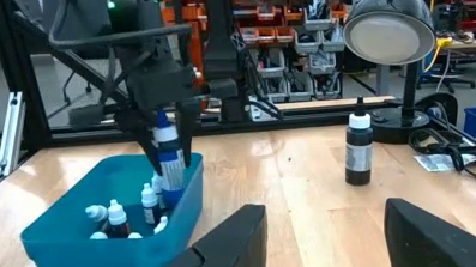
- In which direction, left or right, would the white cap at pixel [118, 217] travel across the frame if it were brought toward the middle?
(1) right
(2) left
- (1) right
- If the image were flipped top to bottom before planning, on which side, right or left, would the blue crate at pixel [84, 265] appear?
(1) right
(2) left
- (2) left
